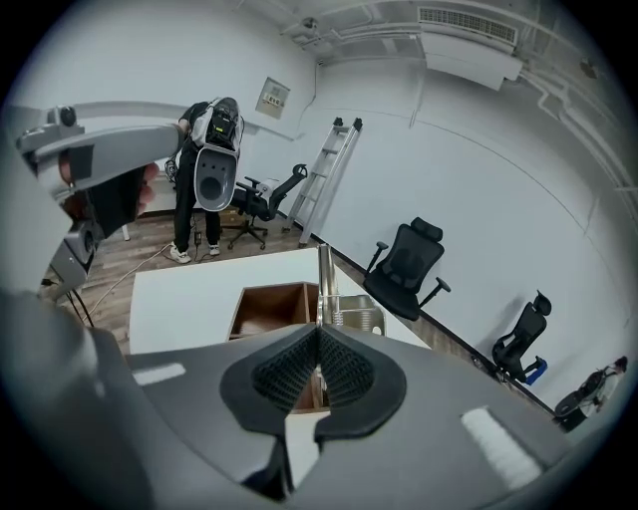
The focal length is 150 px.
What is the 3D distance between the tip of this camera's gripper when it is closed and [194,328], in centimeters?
57.2

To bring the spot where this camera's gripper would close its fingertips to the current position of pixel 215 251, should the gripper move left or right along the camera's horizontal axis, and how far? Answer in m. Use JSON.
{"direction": "left", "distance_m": 1.753}

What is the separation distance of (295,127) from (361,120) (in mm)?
2215

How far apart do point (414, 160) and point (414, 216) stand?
1.203 metres

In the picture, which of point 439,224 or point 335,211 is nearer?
point 439,224

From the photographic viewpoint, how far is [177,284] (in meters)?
0.537

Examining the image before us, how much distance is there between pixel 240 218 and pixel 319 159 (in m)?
2.515

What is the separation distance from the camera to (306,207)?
4182mm

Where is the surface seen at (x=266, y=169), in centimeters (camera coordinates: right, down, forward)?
(-146.3, -266.1, 427.0)

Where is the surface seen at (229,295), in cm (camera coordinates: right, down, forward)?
(-37.4, 18.3, 61.5)

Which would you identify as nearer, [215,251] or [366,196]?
[215,251]

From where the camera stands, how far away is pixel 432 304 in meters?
2.843

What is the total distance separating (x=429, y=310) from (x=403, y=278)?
153.3 centimetres

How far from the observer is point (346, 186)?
365.8cm

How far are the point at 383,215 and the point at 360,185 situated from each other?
934 millimetres

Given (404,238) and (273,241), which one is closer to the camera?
(404,238)

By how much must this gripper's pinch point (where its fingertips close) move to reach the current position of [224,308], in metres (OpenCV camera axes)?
(-0.358, 0.169, 0.446)

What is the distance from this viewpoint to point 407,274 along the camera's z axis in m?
2.369

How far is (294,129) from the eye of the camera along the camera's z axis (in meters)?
3.966

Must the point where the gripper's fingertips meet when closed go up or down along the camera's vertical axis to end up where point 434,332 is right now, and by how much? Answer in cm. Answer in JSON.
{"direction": "down", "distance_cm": 168.5}

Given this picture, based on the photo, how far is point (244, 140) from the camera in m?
3.293

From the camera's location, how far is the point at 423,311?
2.975m

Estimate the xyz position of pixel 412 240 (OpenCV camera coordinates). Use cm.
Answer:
(181.0, -25.7, 247.6)

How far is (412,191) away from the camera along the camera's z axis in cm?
273.1

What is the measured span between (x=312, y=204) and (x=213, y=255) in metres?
2.771
